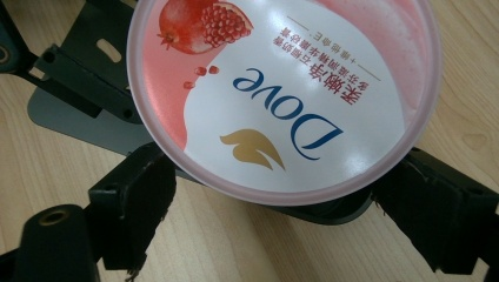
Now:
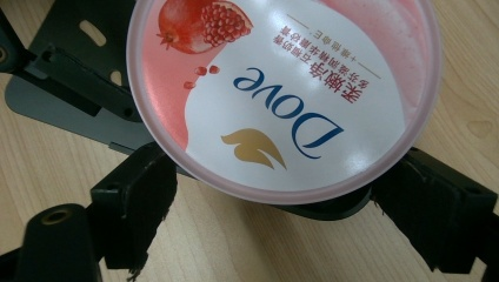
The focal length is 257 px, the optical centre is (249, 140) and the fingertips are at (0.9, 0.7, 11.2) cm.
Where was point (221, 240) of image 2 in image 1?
[227, 247]
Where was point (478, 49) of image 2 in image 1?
[471, 66]
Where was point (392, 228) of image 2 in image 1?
[391, 236]
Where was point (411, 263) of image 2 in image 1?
[410, 271]
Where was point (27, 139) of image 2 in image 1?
[46, 149]
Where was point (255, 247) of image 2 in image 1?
[259, 253]
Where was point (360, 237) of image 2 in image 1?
[360, 245]
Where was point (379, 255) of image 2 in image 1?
[379, 263]
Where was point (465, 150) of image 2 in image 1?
[460, 162]
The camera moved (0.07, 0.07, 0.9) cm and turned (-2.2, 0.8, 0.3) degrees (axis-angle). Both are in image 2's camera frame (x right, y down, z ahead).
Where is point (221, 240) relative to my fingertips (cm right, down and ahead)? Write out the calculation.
Same point in image 1: (227, 247)
Lens distortion: small
With the camera's turn undone = (227, 247) rotated by (2.2, -0.8, -0.3) degrees = (224, 236)
Disparity in y = 236 - 240 = -4 px, too small to triangulate
Depth by eye: about 14.7 cm
Right of the camera = (x - centre x) * depth / focal length = (221 - 249) * 14.7 / 257 = -1.6 cm
Down from the camera = (y - centre y) * depth / focal length = (240 - 140) * 14.7 / 257 = 5.7 cm
From the fingertips = (right, down, depth) - fingertips = (-1.6, 5.7, 14.7) - (0.9, 0.7, 11.2) = (-2.5, 5.0, 3.5) cm
If I closed now, would that point be between the fingertips? no
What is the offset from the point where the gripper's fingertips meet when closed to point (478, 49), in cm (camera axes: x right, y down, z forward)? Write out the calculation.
Same point in image 1: (471, 66)
Lens distortion: small
With the camera's turn undone = (471, 66) rotated by (2.2, -0.8, -0.3) degrees = (467, 55)
Disparity in x = 467 - 478 = -11 px
Pixels from centre = 467 - 249 = 218 px
Depth = (focal length * move right - pixels from centre * move ahead) / disparity = (257 * 0.07 - 218 * 0.9) / (-11) = (17.99 - 196.2) / (-11) = -178.21 / (-11) = 16.2 cm
Right of the camera: about 14.6 cm
Down from the camera: about -5.8 cm
From the fingertips = (right, down, depth) - fingertips = (14.6, -5.8, 16.2) - (0.9, 0.7, 11.2) = (13.7, -6.5, 5.0) cm
If I closed now, would that point be between the fingertips? no
